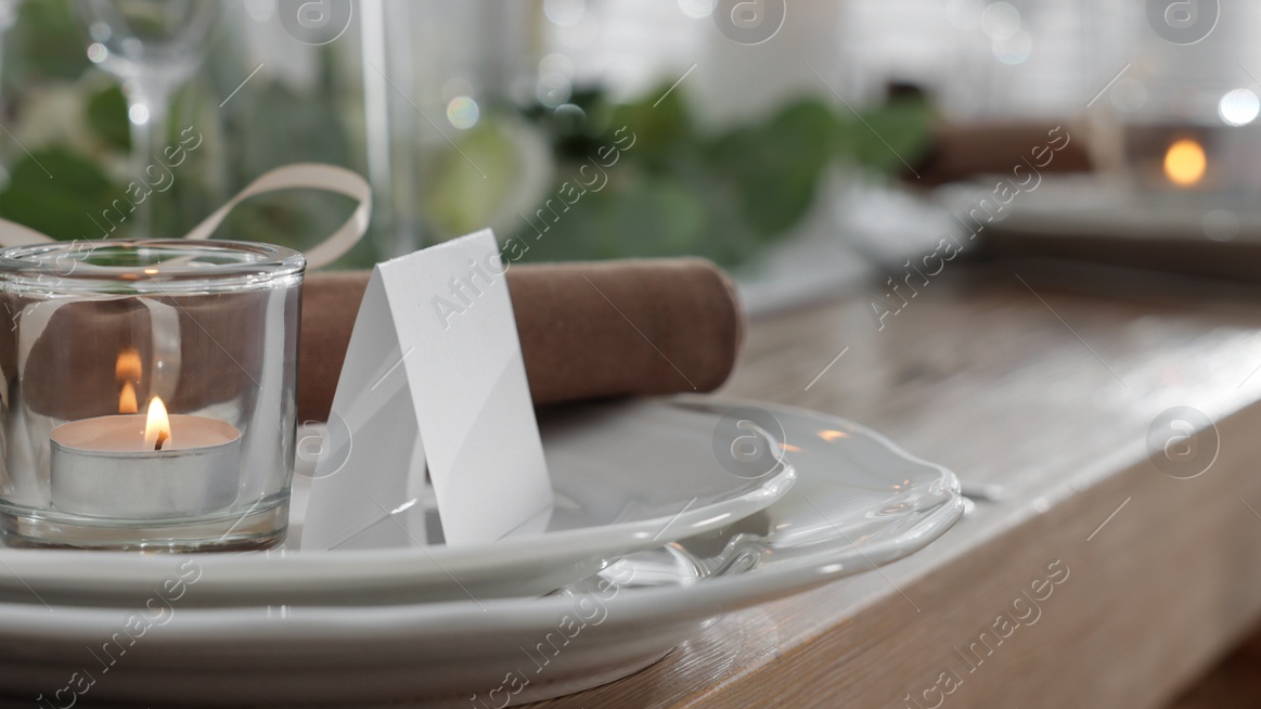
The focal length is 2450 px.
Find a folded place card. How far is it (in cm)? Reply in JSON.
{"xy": [430, 408], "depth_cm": 49.4}
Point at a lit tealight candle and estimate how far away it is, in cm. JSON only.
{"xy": [144, 465], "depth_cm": 46.5}
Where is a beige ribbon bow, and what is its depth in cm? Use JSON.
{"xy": [23, 236], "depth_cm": 54.4}
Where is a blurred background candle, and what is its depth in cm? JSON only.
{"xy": [777, 17], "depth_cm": 119.4}
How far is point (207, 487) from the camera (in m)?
0.468
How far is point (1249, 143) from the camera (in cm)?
117.3
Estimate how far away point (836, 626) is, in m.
0.532
